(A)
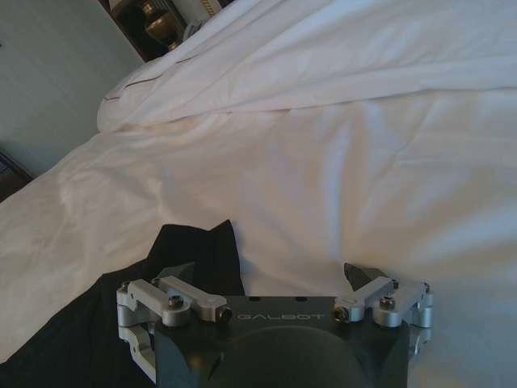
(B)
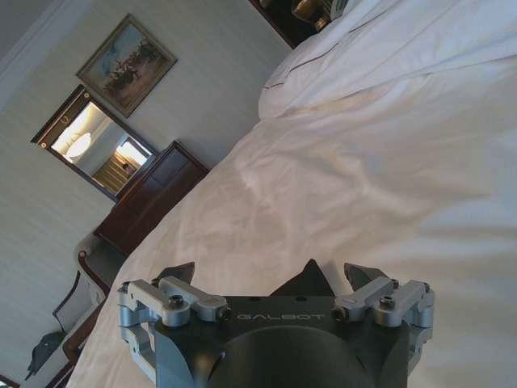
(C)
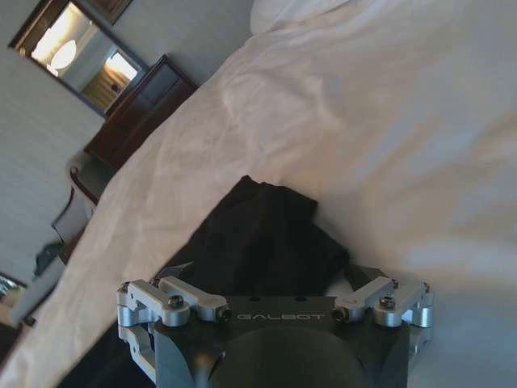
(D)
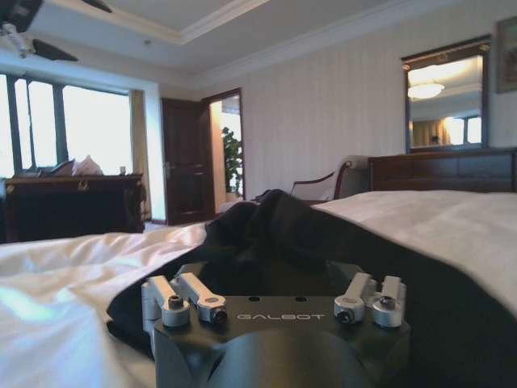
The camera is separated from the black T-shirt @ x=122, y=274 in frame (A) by 333 millimetres.
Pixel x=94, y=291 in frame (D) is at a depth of 374 millimetres.
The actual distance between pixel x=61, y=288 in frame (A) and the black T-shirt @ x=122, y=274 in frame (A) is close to 129 millimetres.
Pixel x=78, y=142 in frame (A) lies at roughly 3017 millimetres from the camera.
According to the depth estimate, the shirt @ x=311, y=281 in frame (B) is 339 millimetres from the camera.
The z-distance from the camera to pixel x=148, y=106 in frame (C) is 2819 millimetres.
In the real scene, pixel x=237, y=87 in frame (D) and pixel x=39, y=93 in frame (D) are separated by 2571 millimetres, point to point.
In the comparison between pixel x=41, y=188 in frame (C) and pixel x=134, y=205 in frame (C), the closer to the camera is pixel x=134, y=205 in frame (C).
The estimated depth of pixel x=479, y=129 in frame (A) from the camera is 231 millimetres.
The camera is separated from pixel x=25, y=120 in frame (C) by 3077 millimetres.
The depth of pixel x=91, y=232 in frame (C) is 1025 millimetres.
